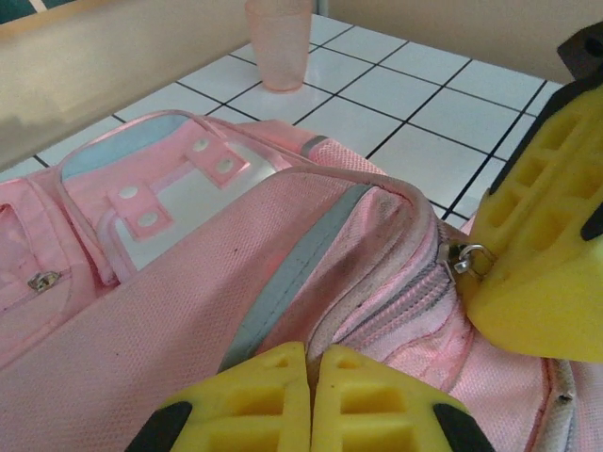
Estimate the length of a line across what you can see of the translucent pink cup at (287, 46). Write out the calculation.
True span ≈ 6.8 cm
Endpoints: (252, 46), (308, 46)
Apparent span = 308 − 252 = 56 px
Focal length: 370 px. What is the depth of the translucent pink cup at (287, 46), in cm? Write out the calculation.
Depth = focal length × true span ÷ apparent span = 370 × 6.8 ÷ 56 = 44.9 cm
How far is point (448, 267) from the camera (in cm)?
11.0
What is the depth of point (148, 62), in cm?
50.4
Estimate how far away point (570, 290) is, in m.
0.08
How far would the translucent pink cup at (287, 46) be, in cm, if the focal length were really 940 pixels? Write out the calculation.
Depth = focal length × true span ÷ apparent span = 940 × 6.8 ÷ 56 = 114.1 cm
